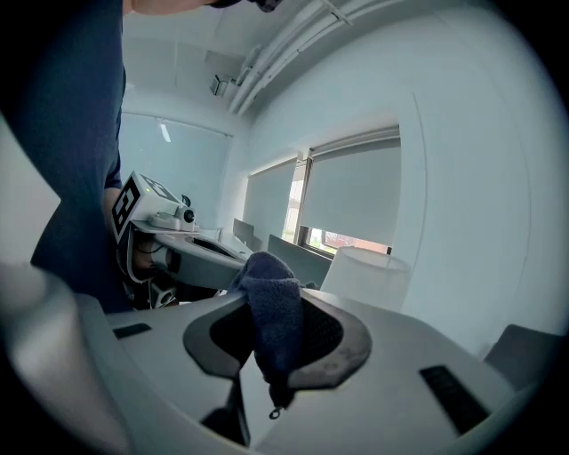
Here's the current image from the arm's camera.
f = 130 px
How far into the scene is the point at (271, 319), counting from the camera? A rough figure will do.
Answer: The depth is 8 centimeters.
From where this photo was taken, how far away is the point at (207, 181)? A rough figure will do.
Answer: The point at (207, 181) sits about 208 centimeters away.
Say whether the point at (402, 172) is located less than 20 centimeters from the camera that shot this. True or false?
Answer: False
